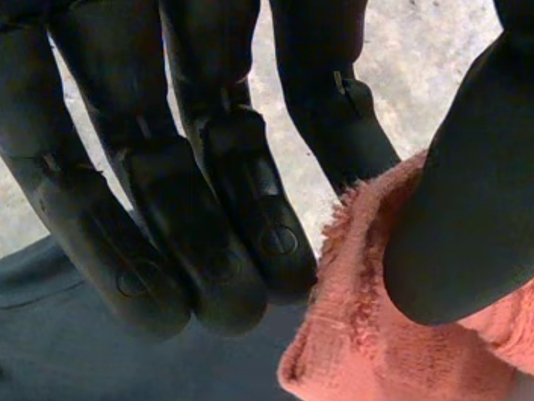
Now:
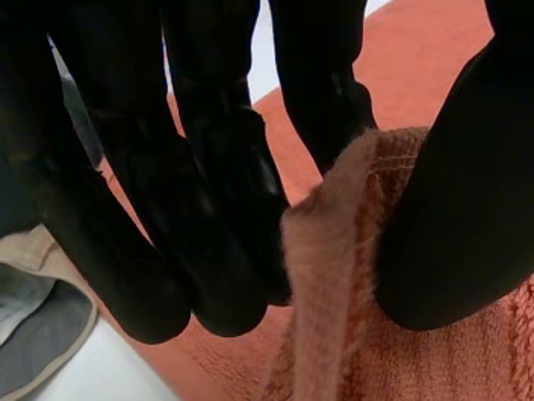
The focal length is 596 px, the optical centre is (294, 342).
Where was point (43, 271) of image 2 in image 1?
out of view
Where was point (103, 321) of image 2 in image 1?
out of view
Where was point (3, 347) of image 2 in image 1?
out of view
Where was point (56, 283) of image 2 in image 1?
out of view
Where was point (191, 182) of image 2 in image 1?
on the gripper
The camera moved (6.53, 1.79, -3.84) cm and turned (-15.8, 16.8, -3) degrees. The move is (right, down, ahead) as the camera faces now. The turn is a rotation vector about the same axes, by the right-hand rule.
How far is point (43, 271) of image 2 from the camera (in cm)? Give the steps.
In image 1: out of view, so can't triangulate
Depth by eye ≈ 28.7 cm
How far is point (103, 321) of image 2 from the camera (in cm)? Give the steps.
In image 1: out of view, so can't triangulate
Depth by eye ≈ 29.8 cm
